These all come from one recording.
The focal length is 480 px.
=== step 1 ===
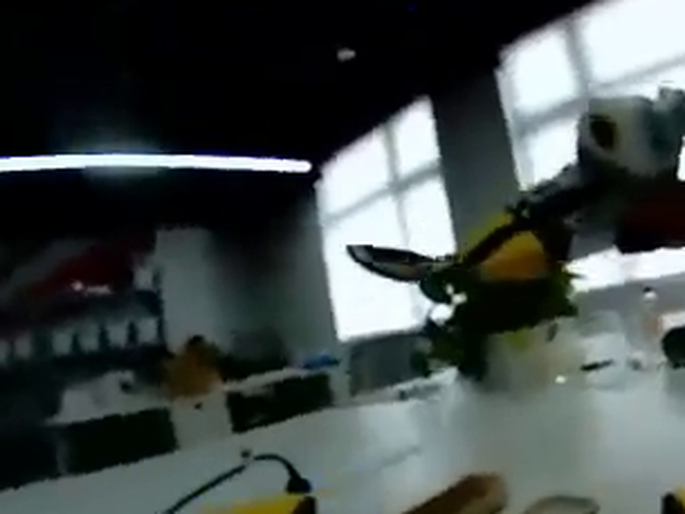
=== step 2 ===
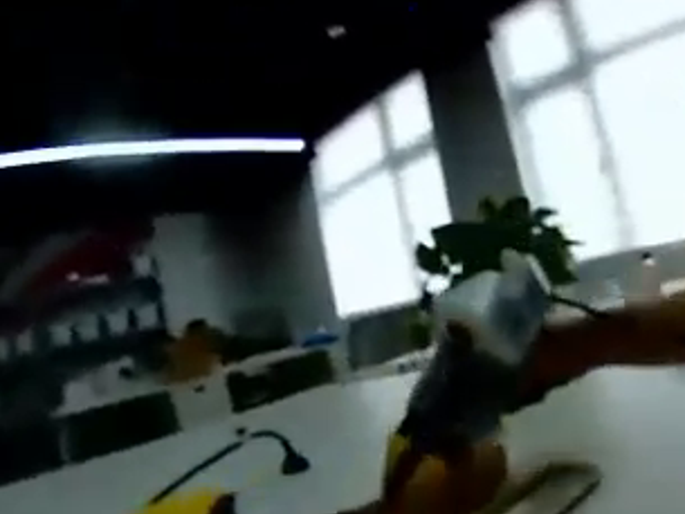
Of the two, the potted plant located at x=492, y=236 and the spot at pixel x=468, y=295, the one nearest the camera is the spot at pixel x=468, y=295.
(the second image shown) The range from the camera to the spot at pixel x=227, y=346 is 334.7 cm.
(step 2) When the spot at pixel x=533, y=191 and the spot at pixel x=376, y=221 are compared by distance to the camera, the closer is the spot at pixel x=533, y=191.
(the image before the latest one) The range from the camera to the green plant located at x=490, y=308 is 102.6 cm.
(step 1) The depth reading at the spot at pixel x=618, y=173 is 28.7 cm.
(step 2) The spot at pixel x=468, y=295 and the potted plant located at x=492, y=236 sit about 73.6 cm from each other.
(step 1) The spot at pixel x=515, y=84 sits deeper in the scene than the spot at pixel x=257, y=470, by 211.4 cm.
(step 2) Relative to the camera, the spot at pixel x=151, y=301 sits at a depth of 471.2 cm.
